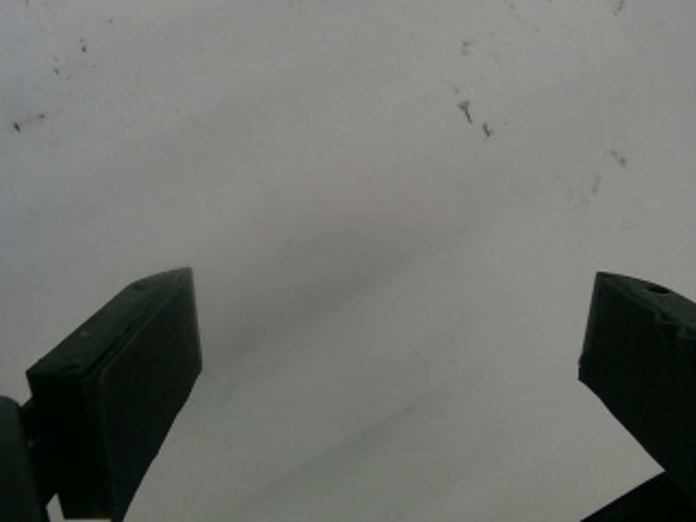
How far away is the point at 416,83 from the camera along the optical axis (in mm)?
160

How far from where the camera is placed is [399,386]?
0.170 meters

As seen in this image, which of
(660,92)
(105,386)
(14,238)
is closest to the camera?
(105,386)

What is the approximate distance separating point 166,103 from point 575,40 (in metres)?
0.141

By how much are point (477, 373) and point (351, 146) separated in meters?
0.093

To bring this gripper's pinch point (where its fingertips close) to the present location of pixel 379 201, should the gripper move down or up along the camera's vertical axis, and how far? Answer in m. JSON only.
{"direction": "up", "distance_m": 0.028}

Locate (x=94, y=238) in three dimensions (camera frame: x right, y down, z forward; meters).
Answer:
(-0.082, -0.007, 0.151)

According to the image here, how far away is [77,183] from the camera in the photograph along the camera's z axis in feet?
0.488

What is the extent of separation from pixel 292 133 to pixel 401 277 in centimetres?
6.1

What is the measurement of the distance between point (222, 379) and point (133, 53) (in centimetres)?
11.0

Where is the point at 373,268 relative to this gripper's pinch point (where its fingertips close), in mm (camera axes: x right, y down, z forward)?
(1, -5, 51)

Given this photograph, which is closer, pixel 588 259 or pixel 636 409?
pixel 636 409

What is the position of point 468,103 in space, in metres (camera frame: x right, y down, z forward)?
(0.041, -0.054, 0.163)

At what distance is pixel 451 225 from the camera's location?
0.166m

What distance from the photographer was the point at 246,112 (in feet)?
0.503

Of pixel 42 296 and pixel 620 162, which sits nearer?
pixel 42 296

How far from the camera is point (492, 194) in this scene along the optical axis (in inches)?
6.59

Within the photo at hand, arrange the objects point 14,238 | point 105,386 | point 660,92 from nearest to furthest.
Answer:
point 105,386 → point 14,238 → point 660,92

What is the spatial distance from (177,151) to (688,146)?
0.183 m

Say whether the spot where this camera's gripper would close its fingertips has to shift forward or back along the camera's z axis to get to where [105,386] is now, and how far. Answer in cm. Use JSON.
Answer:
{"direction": "back", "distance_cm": 5.1}

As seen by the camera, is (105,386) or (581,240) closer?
(105,386)

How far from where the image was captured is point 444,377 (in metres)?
0.172

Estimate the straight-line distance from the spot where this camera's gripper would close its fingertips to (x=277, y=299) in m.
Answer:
0.058

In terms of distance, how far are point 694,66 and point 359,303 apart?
150mm

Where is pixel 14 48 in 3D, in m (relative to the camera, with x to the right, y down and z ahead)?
(-0.102, -0.065, 0.142)

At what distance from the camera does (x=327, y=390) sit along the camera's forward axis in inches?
6.58

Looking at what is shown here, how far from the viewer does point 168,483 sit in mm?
163
